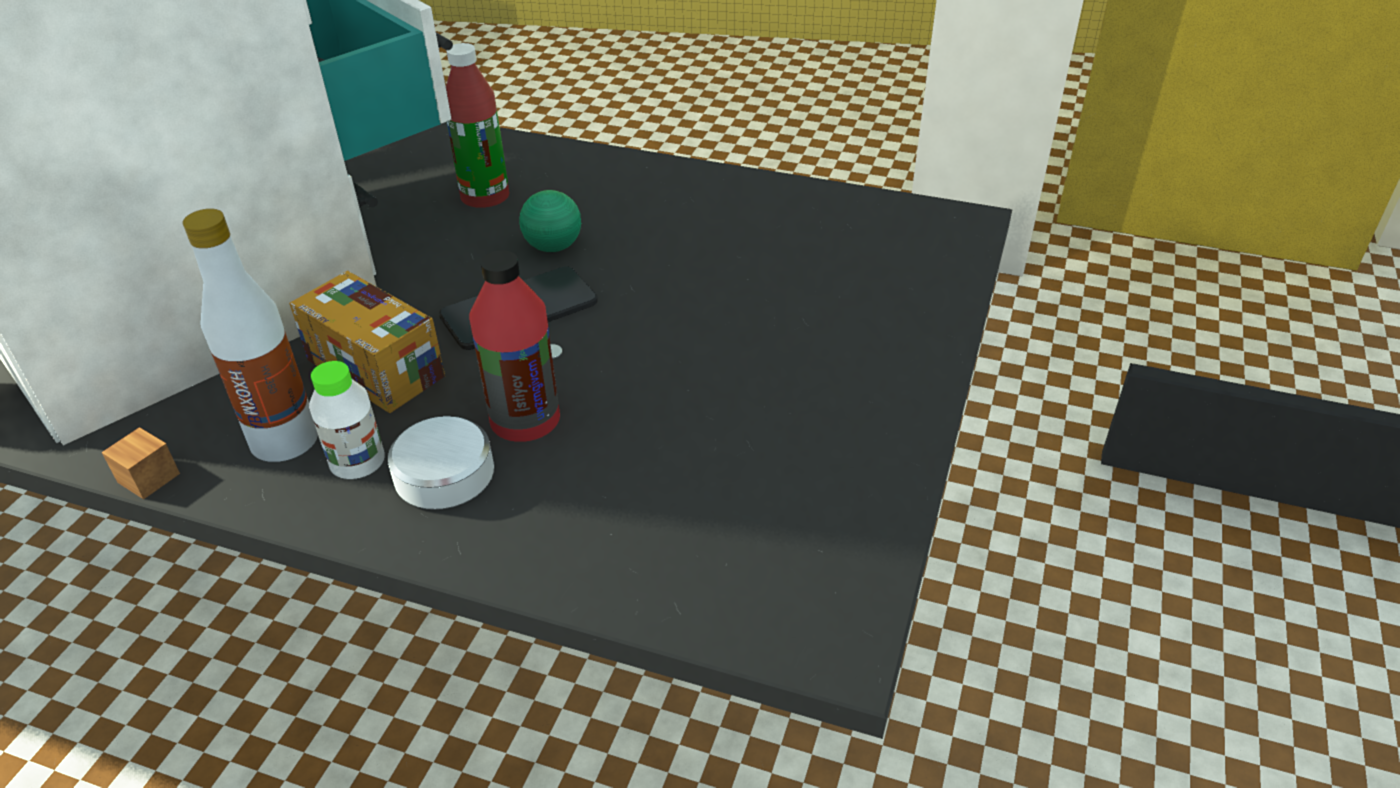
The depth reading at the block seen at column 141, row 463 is 915 millimeters.
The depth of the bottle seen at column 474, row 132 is 1211 millimeters.
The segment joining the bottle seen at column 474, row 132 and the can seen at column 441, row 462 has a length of 462 millimeters.
